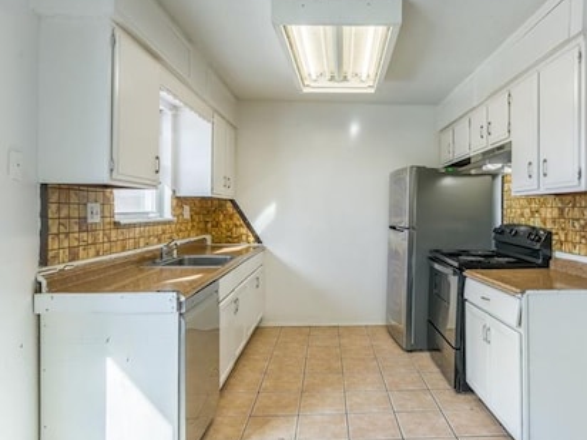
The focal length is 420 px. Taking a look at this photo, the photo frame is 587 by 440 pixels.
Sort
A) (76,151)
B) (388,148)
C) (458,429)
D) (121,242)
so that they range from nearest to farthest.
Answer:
(76,151)
(458,429)
(121,242)
(388,148)

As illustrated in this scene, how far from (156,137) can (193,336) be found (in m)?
1.10

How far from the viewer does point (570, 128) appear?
6.47 ft

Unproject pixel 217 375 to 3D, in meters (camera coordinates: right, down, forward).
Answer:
(-0.42, 0.89, 2.55)

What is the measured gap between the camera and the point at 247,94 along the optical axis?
420 cm

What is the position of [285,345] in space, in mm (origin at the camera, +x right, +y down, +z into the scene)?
(-52, 1130, 3909)

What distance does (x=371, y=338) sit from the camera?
4.02m

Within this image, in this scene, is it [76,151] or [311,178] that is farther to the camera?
[311,178]

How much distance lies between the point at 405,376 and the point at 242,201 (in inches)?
92.8

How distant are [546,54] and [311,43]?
135cm

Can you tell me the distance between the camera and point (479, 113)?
10.3ft

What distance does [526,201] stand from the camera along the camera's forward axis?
3.16 m

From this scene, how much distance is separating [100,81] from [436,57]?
7.18 feet

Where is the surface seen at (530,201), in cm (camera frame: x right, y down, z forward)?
(184, -14, 309)

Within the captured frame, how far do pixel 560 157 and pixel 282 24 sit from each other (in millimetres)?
1605

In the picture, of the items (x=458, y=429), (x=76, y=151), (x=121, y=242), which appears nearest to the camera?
(x=76, y=151)

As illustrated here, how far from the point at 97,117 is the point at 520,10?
2.24 metres

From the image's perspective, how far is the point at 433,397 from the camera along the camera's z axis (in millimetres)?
2746

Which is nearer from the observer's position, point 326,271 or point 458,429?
point 458,429

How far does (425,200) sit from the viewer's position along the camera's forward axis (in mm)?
3608

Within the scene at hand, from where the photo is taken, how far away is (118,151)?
2045 millimetres

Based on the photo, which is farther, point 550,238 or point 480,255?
point 480,255

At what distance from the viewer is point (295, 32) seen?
2.39 metres
